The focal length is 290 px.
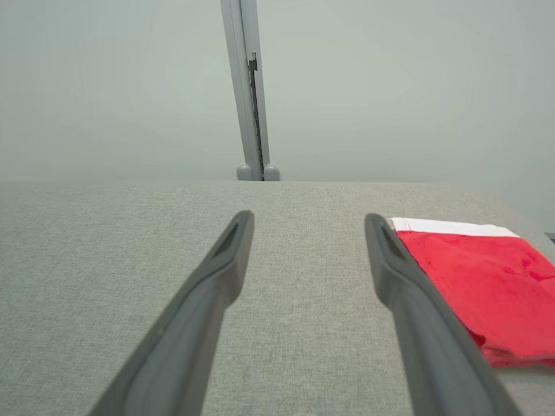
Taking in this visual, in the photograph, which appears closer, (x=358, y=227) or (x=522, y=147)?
(x=358, y=227)

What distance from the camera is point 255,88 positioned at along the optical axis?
632 mm

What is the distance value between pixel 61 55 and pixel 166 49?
245 millimetres

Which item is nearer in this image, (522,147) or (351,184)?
(351,184)

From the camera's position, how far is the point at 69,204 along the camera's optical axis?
0.419 m

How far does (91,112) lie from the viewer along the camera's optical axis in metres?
0.723

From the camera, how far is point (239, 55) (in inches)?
23.34

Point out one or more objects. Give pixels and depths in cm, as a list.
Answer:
- folded garment [510,294]: 20.3 cm

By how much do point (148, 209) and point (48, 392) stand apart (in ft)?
0.723

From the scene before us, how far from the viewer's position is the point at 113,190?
0.450 metres

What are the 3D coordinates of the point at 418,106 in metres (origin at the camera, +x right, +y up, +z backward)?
(0.305, 0.222, -0.577)

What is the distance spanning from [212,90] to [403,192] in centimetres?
47.2

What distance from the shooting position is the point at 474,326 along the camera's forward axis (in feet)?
0.564

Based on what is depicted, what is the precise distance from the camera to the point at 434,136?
0.607m

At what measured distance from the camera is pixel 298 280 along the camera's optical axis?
27.1 centimetres

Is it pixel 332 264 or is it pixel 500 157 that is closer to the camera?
pixel 332 264

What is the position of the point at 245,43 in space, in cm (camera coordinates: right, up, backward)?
(-6.5, 33.6, -58.3)

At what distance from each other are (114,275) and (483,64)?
0.697 meters
